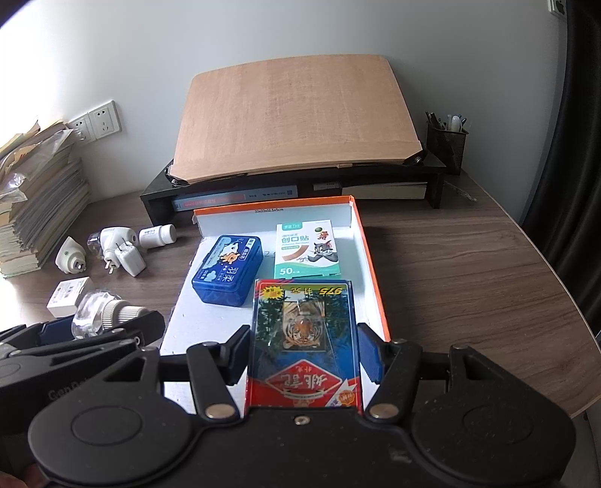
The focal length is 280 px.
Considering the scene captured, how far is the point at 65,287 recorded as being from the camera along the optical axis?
31.3 cm

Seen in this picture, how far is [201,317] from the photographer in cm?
29.1

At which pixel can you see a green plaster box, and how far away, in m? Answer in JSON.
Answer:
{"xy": [306, 249], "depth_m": 0.309}

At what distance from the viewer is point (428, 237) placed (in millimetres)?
359

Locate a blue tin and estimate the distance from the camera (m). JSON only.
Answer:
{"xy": [229, 273], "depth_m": 0.291}

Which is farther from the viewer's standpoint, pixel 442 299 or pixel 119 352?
pixel 442 299

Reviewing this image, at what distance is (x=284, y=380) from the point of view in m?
0.115

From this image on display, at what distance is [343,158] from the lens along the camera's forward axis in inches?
13.81

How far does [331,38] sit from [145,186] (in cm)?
54.0

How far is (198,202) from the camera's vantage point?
464 millimetres

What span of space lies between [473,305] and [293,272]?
202mm

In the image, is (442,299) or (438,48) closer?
(442,299)

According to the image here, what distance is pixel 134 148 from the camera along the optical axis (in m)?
0.530

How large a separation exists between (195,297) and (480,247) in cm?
37.9

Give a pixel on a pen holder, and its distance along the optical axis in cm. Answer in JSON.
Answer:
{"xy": [446, 144], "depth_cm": 46.2}

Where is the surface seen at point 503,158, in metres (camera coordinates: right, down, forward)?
(0.515, -0.268, 0.544)

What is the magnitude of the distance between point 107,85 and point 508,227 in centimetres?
84.5

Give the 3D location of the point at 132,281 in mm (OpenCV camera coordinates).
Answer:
(-242, 26, 348)

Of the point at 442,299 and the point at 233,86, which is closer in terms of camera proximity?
the point at 442,299

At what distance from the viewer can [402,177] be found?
1.314 feet
